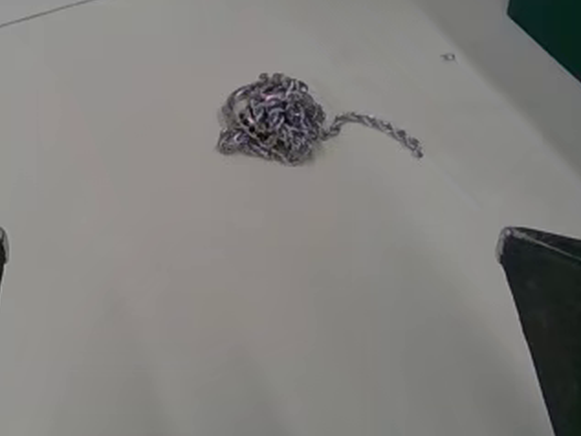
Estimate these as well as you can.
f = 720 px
the surface at (317, 359) z-depth (cm):
17
the surface at (451, 156) z-depth (cm):
21
the surface at (572, 372) z-depth (cm):
9
the surface at (169, 118) z-depth (cm):
22
